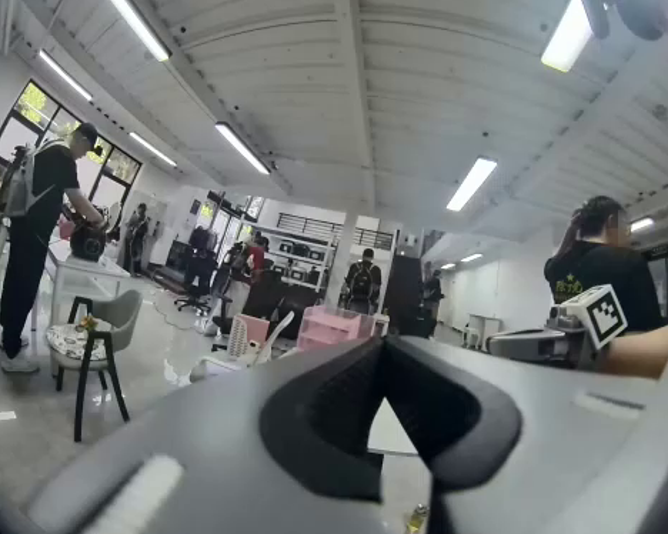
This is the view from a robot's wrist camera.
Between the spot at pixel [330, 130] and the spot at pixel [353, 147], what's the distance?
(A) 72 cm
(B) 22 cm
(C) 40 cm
C
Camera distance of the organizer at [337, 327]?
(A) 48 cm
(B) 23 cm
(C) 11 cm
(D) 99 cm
D
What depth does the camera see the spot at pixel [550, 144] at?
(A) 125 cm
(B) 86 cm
A
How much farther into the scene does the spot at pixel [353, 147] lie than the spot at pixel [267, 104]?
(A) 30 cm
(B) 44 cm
B
